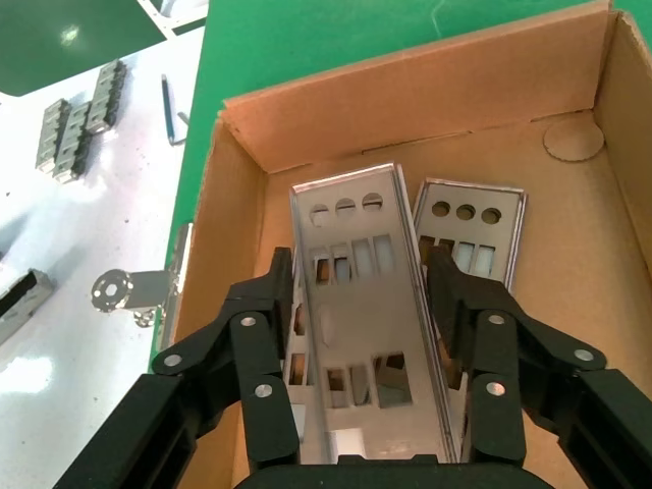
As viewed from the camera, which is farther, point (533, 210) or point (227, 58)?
point (227, 58)

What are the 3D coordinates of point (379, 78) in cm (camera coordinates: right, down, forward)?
(2.4, -7.5, 20.2)

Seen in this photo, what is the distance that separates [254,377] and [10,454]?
1.332 feet

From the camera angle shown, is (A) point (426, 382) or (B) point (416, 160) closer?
(A) point (426, 382)

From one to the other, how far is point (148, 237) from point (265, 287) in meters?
0.338

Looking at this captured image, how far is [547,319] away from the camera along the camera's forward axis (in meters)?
0.176

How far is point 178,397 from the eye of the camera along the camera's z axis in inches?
3.93

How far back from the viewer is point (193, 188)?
0.950 feet

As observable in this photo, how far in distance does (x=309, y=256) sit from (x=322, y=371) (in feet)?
0.154

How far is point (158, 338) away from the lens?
0.231 m

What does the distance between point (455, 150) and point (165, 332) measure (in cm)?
17.6

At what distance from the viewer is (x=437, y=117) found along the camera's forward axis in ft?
0.719

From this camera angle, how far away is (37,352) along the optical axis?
42.1 centimetres

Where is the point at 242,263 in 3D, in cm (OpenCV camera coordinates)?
(-4.2, 1.0, 22.6)

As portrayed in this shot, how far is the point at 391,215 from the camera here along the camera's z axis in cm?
17.9

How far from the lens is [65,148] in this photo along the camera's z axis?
529 millimetres

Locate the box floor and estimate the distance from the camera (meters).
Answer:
[569,234], 0.188 meters

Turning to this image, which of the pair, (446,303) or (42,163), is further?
(42,163)
